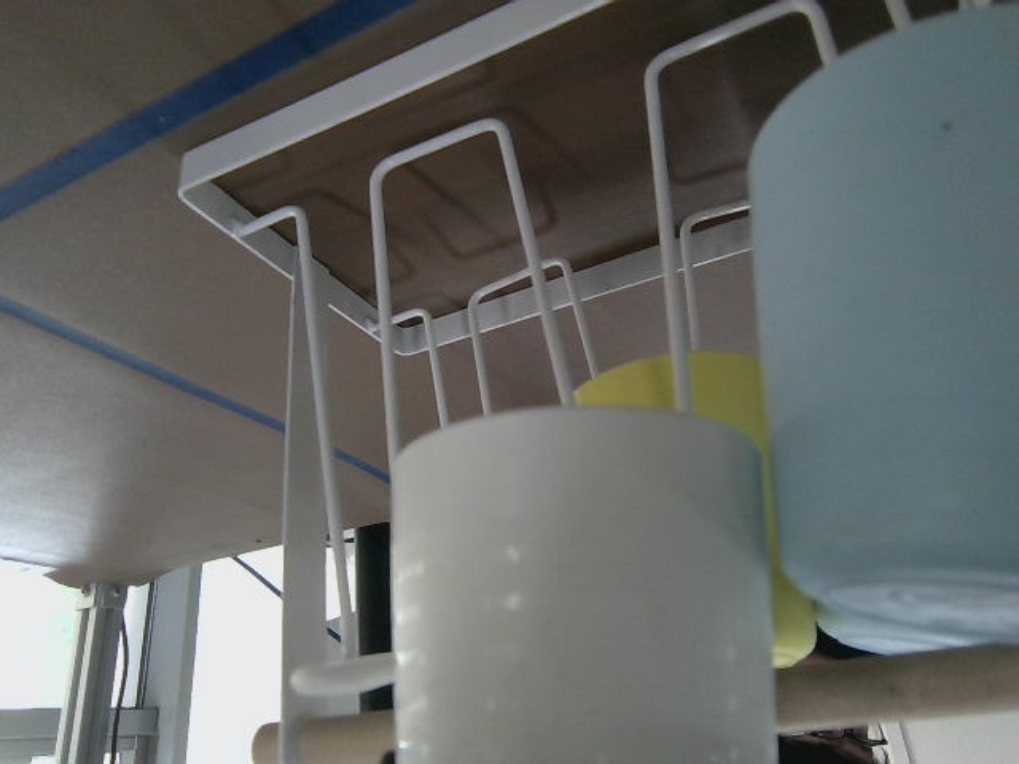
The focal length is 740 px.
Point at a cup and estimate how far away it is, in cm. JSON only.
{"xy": [581, 553], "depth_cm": 9.7}
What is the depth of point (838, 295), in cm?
11.8
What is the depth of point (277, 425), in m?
0.426
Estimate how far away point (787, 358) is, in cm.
12.7
